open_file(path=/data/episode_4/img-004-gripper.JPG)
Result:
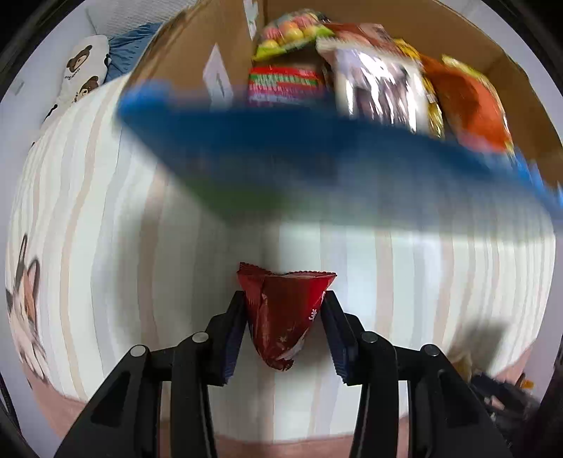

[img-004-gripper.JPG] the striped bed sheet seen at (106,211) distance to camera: 0.117 m.
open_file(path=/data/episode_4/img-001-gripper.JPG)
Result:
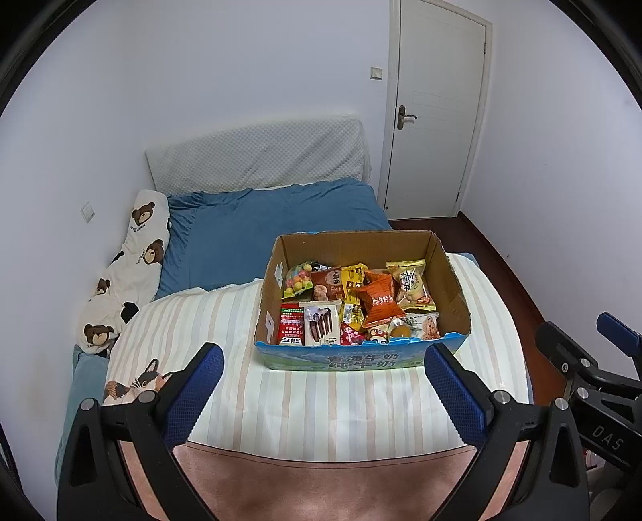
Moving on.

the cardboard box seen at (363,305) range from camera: 0.465 m.
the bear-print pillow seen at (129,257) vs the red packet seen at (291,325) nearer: The red packet.
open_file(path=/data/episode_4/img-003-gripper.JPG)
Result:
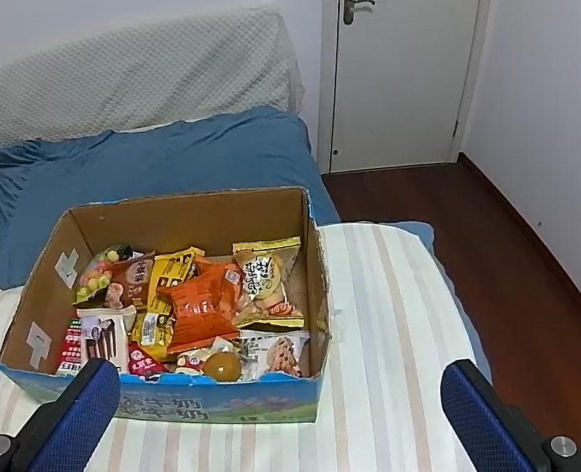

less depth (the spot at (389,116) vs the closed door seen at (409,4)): The closed door seen at (409,4).
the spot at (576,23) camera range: 1.107 m.
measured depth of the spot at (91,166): 1.350 m.
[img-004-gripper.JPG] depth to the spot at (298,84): 0.136 m.
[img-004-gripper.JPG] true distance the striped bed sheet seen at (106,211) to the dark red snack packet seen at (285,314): 0.144 m.
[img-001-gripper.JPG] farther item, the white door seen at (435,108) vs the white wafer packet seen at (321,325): The white door.
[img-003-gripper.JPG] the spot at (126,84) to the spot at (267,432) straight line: 1.544 m.
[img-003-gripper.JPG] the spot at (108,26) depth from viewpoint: 1.342 m.
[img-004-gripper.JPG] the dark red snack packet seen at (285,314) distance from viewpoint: 0.089 m.
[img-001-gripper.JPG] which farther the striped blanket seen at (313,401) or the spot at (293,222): The spot at (293,222).
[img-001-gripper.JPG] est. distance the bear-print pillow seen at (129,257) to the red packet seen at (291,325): 1.106 m.
